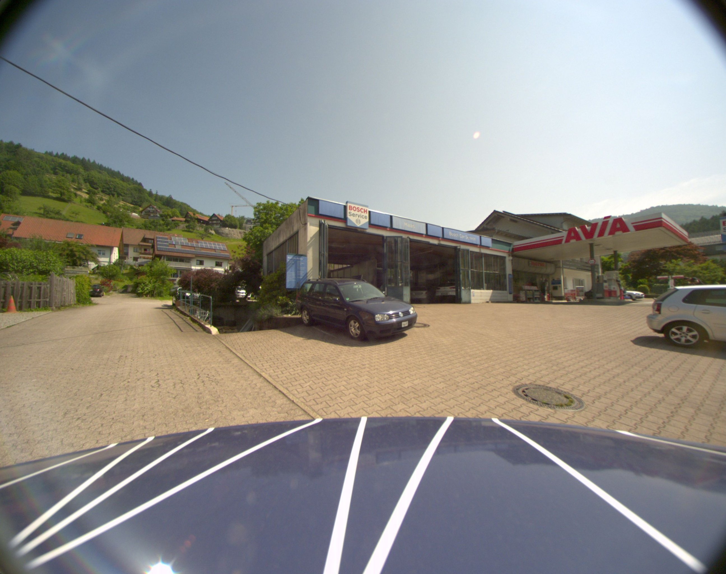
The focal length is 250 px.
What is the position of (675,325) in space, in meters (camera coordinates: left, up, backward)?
(-7.36, -0.85, -6.04)

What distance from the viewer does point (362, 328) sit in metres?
5.80

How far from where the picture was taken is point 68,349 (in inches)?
242

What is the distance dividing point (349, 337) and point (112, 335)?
24.1 ft

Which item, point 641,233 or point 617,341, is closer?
point 617,341

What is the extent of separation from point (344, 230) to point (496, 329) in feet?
25.8

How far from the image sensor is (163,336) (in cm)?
767

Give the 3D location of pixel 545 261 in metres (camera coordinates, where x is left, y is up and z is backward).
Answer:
(-18.10, 2.82, -25.46)

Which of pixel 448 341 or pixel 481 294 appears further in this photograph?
pixel 481 294

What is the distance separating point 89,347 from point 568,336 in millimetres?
12809

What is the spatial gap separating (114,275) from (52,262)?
3073 cm

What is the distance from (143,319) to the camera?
1123 cm

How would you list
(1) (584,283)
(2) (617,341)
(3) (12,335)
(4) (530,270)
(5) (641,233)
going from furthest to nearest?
1. (1) (584,283)
2. (4) (530,270)
3. (5) (641,233)
4. (3) (12,335)
5. (2) (617,341)

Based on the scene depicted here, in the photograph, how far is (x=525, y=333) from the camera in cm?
773

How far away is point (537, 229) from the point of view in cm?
2611

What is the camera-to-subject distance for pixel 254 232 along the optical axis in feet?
150

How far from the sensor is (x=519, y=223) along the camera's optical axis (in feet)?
90.9

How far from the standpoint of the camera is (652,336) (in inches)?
248

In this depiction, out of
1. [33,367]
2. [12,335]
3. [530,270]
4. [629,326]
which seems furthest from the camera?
[530,270]

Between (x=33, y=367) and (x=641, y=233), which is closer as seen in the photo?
(x=33, y=367)

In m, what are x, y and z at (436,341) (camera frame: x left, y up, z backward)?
(-1.87, -1.33, -6.60)

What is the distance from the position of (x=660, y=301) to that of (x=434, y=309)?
25.2 ft

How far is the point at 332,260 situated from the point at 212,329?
15.6 m
